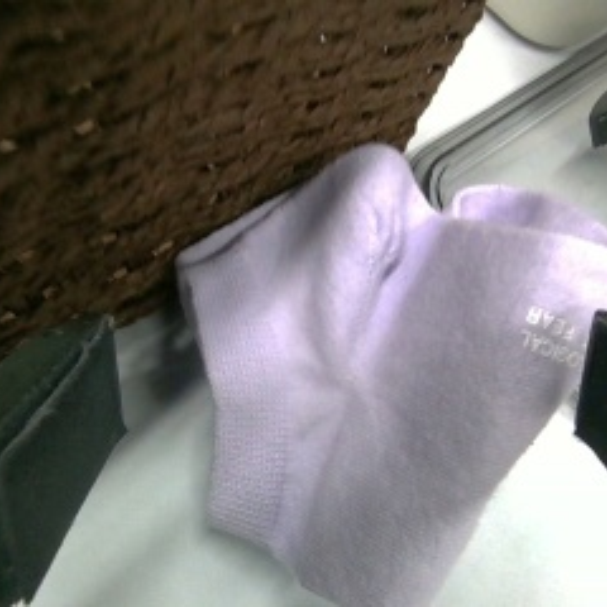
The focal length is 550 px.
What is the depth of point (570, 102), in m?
0.227
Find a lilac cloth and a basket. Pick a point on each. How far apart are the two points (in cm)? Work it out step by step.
Lilac cloth: pixel (390, 314), depth ~ 12.8 cm
Basket: pixel (13, 145), depth ~ 7.1 cm
Offset across the image ~ 6.3 cm
Depth offset = 12.8 - 7.1 = 5.7 cm
Total distance = sqrt(offset across the image**2 + depth offset**2) = sqrt(6.3**2 + 5.7**2) = 8.5 cm
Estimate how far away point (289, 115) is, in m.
0.129
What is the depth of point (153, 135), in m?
0.092
